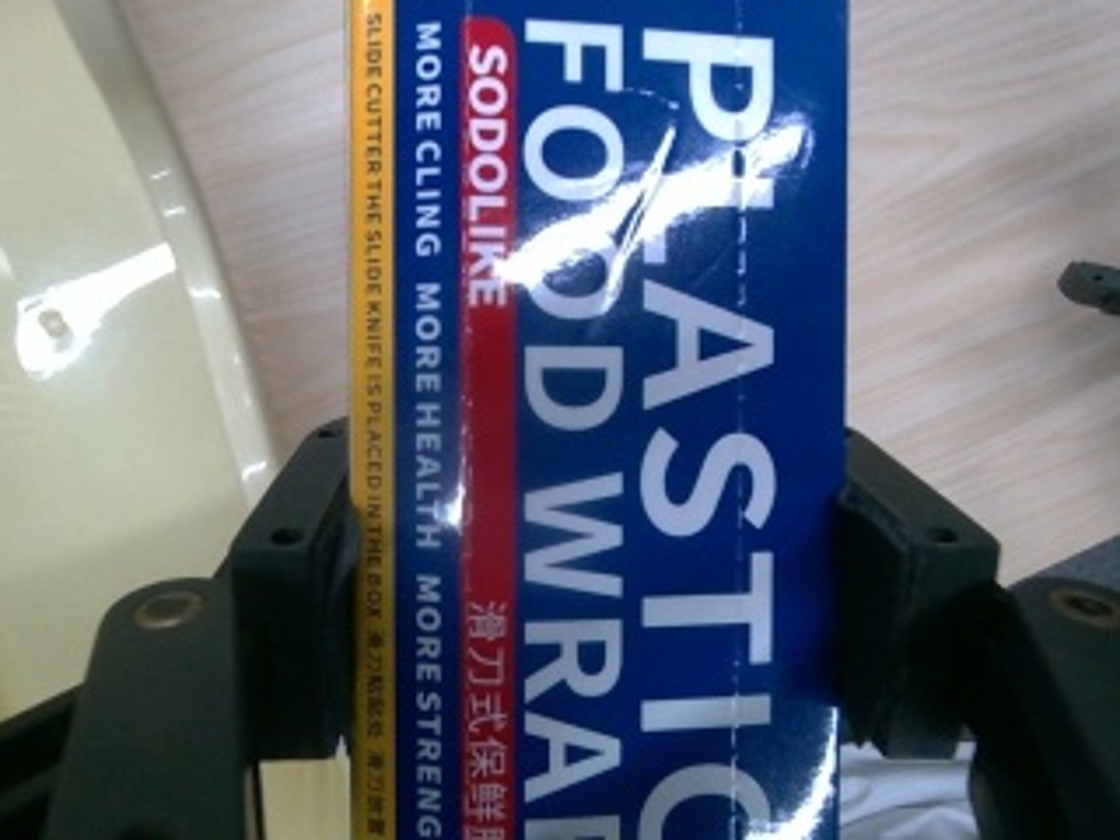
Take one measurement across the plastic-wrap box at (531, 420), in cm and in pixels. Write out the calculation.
True span ≈ 5.4 cm
Opposite edges: (355, 420), (841, 420)
Span in pixels = 841 - 355 = 486 px
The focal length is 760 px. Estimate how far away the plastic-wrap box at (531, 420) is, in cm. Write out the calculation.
Depth = focal length · true span / span in pixels = 760 · 5.4 / 486 = 8.4 cm
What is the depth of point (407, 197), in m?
0.080
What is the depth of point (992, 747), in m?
0.070
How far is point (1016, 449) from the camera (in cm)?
41.1
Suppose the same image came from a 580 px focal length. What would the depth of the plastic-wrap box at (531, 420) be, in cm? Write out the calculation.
Depth = focal length · true span / span in pixels = 580 · 5.4 / 486 = 6.4 cm
